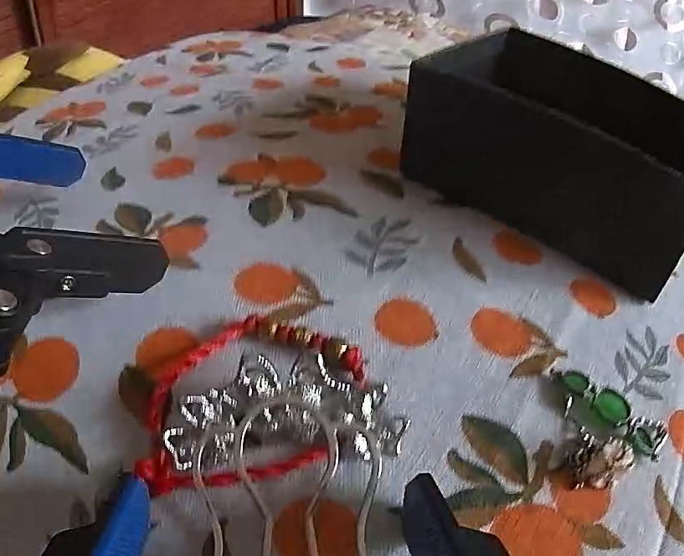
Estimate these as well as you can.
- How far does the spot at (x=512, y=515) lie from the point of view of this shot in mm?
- ~121 mm
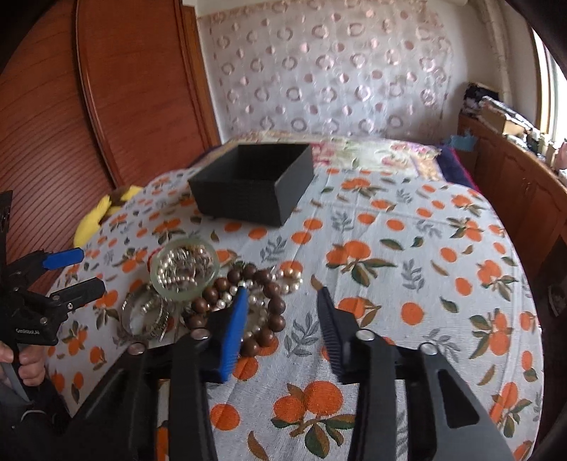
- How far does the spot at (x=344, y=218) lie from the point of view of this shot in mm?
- ~243 mm
